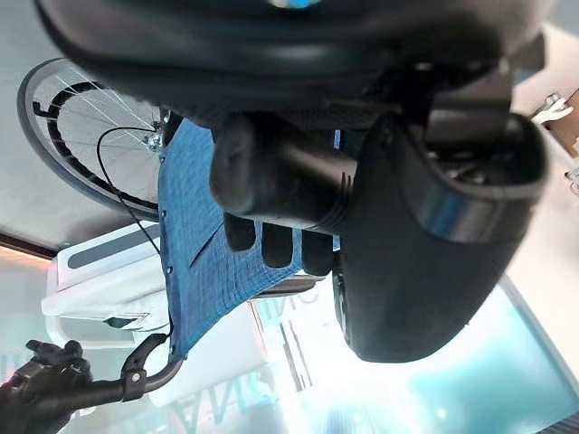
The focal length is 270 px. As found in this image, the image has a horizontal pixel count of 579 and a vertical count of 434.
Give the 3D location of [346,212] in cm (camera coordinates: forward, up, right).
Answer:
(7.2, 0.3, 1.1)

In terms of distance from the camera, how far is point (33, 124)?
48.1cm

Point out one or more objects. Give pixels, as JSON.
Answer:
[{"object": "dark grip", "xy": [280, 172]}]

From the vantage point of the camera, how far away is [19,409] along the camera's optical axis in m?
0.308

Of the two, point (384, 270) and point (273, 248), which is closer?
point (384, 270)

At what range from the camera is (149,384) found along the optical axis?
0.388 metres

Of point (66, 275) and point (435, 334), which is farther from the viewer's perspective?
point (66, 275)

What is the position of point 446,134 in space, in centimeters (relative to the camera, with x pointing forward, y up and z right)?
(4.9, 1.6, 2.5)

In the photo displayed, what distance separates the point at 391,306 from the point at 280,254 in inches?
3.39

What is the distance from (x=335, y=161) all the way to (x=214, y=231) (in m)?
0.271

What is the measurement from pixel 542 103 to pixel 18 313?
2455 millimetres

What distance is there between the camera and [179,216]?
0.392 meters

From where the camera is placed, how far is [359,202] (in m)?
0.064

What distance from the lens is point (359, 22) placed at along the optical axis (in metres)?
0.040

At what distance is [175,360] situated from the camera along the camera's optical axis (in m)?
0.404

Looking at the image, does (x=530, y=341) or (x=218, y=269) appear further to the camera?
(x=530, y=341)

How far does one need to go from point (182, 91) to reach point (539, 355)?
1.744 metres

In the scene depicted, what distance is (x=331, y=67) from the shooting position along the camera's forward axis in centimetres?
4.5
